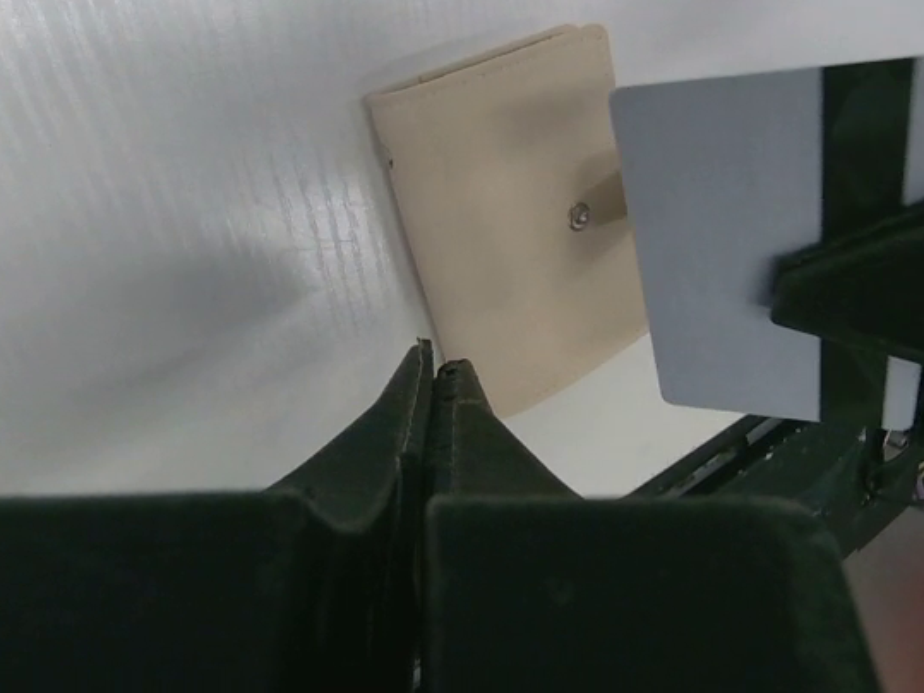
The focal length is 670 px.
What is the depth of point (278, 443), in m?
0.19
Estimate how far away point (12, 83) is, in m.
0.14
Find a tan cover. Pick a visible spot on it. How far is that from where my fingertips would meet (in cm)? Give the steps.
Where the fingertips would meet: pixel (447, 374), depth ≈ 14.9 cm
Tan cover: pixel (496, 139), depth ≈ 18.4 cm
Forward = object depth − fingertip depth = 18.4 − 14.9 = 3.5 cm
Right of the fingertips ≈ 1.2 cm
Down from the fingertips ≈ -6.0 cm
Total distance = √(forward² + right² + down²) = √(3.5² + 1.2² + (-6.0)²) = 7.0 cm
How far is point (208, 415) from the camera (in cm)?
17.5
